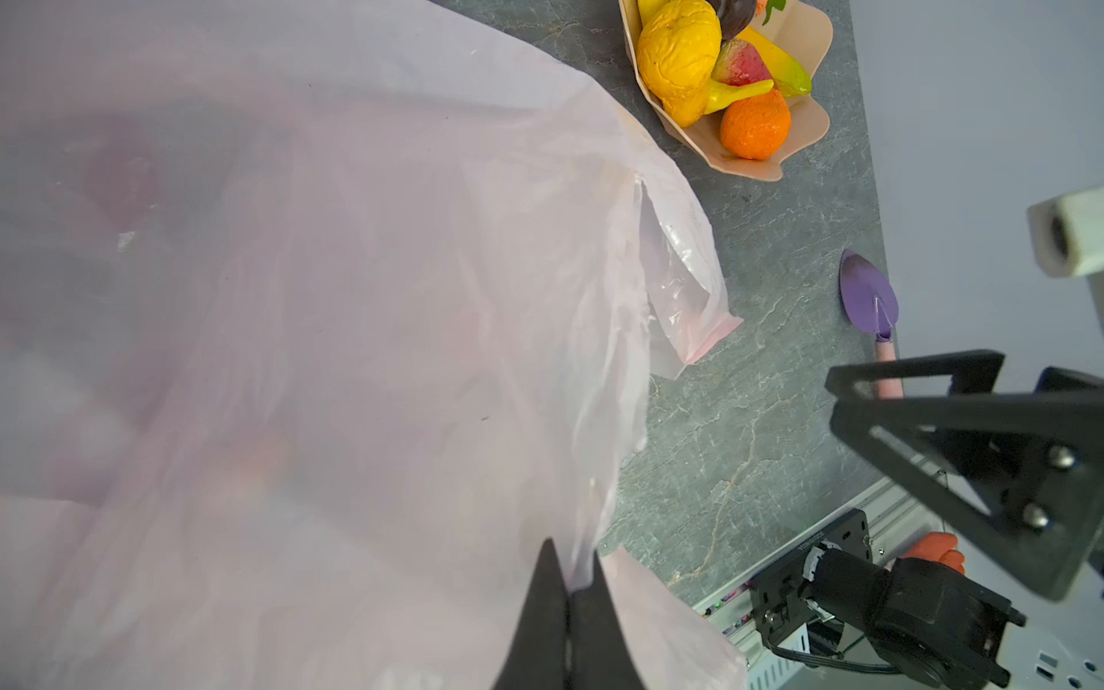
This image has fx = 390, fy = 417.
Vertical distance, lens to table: 0.29 metres
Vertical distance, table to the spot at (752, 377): 0.00 metres
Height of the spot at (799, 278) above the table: 0.00 metres
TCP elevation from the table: 0.20 metres
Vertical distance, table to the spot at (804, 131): 0.07 metres
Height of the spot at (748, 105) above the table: 0.07 metres
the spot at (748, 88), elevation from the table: 0.07 metres
